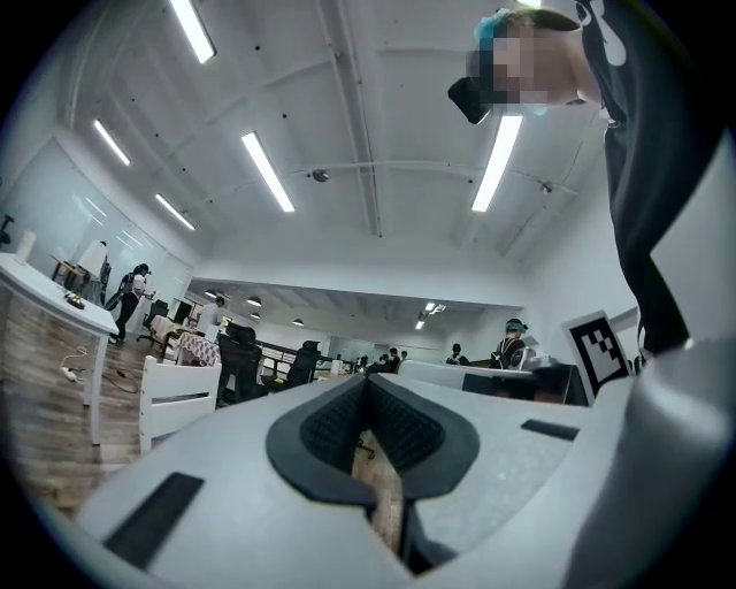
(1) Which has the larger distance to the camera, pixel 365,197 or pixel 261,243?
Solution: Farther: pixel 261,243
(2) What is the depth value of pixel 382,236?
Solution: It's 3.41 m away.
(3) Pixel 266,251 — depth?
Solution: 3.76 m or so.
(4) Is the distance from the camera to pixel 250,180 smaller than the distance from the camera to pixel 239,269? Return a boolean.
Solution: true
